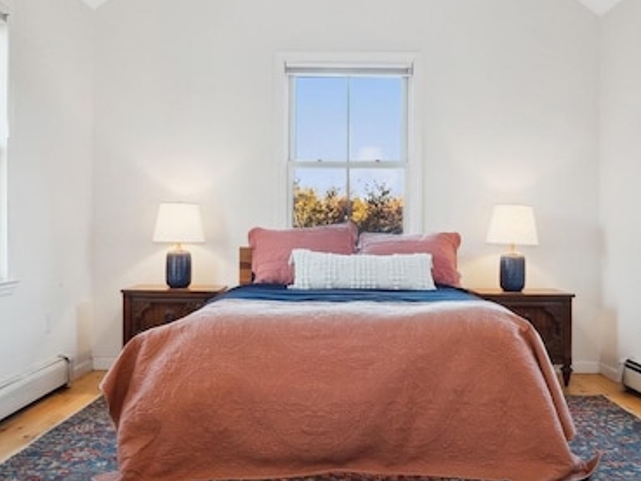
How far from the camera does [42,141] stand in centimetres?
378

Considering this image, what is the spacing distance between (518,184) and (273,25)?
199cm

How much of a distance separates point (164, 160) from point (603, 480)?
321cm

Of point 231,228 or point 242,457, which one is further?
point 231,228

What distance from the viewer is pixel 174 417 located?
2477mm

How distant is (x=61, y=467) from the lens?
8.95 feet

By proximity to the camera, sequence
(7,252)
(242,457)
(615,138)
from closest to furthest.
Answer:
(242,457) < (7,252) < (615,138)

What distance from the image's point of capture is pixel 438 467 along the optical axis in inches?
99.1

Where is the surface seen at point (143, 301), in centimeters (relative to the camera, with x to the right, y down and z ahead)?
(-106, 36, 406)

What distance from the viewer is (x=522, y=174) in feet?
14.3

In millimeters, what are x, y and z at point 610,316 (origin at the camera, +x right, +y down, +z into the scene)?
(1872, 486, 4237)

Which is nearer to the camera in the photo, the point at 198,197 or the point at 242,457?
the point at 242,457

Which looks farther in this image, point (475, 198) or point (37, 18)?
point (475, 198)

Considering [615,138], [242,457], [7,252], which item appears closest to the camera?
[242,457]

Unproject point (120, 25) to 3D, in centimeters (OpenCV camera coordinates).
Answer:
(-136, -147, 442)

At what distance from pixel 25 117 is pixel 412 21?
2490 millimetres

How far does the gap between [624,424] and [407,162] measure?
207 cm

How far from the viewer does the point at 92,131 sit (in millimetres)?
4464

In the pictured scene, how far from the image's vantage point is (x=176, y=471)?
2526 millimetres

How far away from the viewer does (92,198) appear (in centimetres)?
449

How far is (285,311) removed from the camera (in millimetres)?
2656

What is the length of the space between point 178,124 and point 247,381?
2453mm

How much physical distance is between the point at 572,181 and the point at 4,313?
349 centimetres
